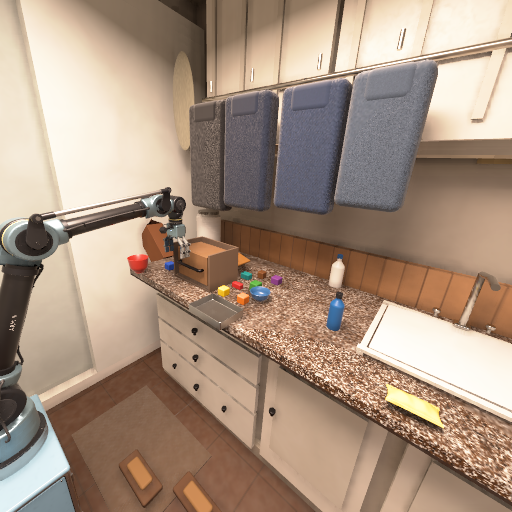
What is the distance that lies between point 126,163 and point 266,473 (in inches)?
77.85

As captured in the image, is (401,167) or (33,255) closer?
(33,255)

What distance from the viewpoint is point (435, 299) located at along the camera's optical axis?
3.642 ft

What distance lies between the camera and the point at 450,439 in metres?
0.571

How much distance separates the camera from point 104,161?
1400 mm

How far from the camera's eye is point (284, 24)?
1.100 metres

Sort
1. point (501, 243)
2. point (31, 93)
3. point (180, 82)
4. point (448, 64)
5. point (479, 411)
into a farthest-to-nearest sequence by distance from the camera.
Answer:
point (180, 82)
point (31, 93)
point (501, 243)
point (448, 64)
point (479, 411)

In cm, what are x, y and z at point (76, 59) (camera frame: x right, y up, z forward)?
(-91.6, 100.2, 119.4)

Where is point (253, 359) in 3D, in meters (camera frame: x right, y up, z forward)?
(-0.012, -0.490, 1.109)

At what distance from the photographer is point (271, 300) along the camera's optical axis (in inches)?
45.31

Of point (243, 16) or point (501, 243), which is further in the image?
point (243, 16)

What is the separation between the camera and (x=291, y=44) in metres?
1.101

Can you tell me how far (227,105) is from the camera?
113.4 centimetres

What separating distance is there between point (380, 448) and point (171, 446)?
113.7 cm

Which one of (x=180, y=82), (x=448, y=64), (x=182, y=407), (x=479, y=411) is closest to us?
(x=479, y=411)

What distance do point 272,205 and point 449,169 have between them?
0.967m

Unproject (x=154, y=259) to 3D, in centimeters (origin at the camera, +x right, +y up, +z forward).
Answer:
(-71.9, -2.5, 165.8)

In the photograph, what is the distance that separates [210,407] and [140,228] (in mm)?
1284

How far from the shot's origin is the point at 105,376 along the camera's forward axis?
1.745 metres

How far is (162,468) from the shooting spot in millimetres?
1235

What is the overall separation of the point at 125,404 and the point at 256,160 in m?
1.737

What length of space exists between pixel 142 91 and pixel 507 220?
202.4 cm

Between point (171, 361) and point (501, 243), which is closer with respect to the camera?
point (501, 243)
